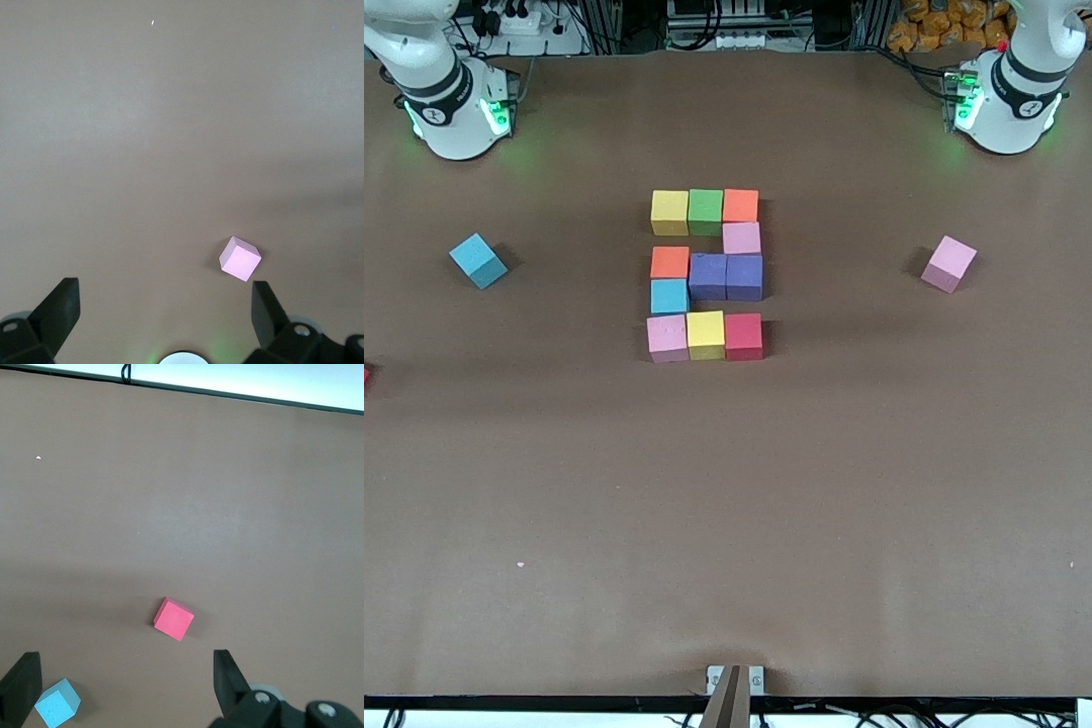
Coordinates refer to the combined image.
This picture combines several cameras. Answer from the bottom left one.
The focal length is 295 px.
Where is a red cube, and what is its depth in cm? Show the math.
Location: (173, 619)
Edge pixels: (165, 633), (181, 604)
Size in pixels = √((181 − 165)² + (633 − 604)²) = 33 px
Real size ≈ 6.6 cm
Depth = focal length × real size ÷ size in pixels = 295 × 6.6 ÷ 33 = 59.0 cm
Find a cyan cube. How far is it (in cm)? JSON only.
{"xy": [58, 702], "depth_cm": 57.9}
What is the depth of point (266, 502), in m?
0.635
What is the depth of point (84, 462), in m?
0.640
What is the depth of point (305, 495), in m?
0.633
